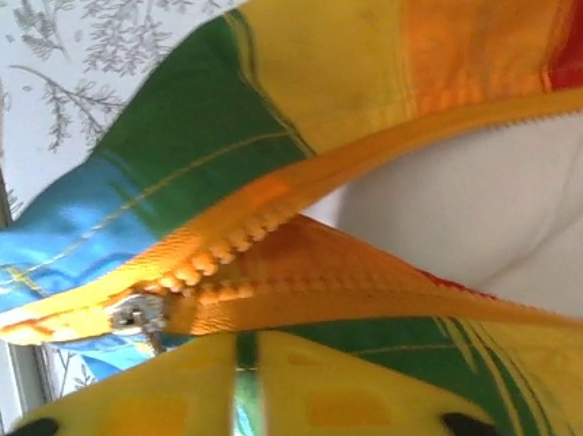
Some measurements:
- how much to move the arm left or right and up or down so it lines up with the small metal slider at [130, 314]
(Unit: meters) Round it.
= left 0.02; up 0.01
- how much do i slide the jaws over and up or down so they're lined up on the orange zipper at [251, 240]
(Unit: meters) Round it.
= right 0.00; up 0.02
